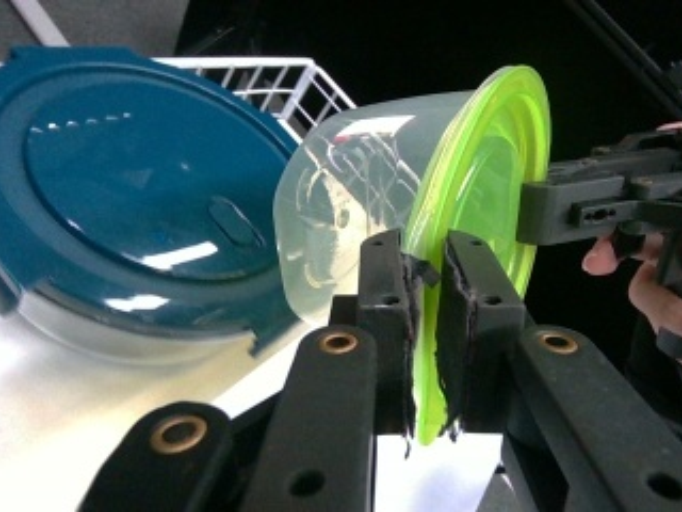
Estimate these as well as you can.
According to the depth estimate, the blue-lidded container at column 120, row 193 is 18.2 cm from the camera.
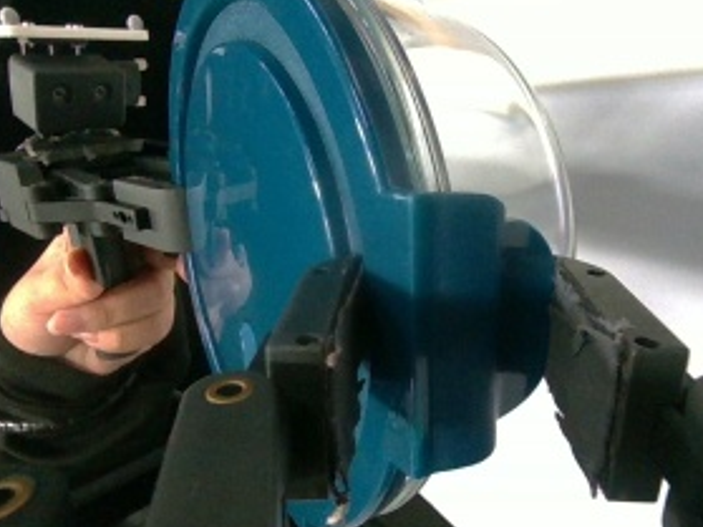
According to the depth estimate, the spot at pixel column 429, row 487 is 32.0 cm from the camera.
